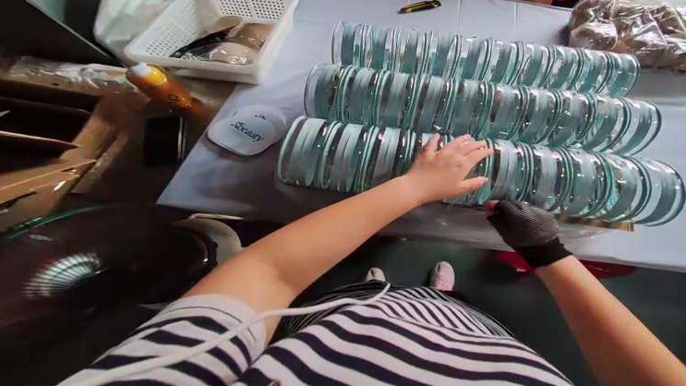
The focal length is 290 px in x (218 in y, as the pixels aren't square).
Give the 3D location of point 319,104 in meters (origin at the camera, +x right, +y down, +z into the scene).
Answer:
(-0.043, -0.216, 0.532)

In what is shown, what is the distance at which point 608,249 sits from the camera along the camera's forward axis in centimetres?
63.0

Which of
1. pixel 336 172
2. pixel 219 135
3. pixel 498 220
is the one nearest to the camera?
pixel 498 220

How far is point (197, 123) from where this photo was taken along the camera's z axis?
32.79 inches

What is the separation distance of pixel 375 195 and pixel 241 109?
0.616 m

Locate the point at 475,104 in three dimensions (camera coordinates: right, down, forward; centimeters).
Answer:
(24.1, -21.2, 47.1)

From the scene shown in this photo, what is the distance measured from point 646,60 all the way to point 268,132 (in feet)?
3.821

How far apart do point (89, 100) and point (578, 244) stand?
1.247 meters

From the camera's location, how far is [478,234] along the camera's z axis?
1.793ft

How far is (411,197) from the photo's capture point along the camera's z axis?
38.0 cm

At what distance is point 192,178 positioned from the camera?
29.48 inches

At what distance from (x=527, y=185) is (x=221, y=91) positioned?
891 millimetres

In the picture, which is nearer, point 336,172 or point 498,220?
point 498,220

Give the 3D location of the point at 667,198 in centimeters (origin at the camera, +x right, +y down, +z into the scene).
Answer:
(52.4, 2.3, 37.7)

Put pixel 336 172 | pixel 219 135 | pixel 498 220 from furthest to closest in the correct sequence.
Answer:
1. pixel 219 135
2. pixel 336 172
3. pixel 498 220

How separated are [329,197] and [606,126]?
1.811 feet

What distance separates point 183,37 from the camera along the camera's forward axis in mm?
854

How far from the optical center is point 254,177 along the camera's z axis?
0.773 meters

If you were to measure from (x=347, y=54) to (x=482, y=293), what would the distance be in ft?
5.491

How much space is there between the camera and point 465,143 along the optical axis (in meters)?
0.422

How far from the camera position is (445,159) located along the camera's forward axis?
0.391 metres
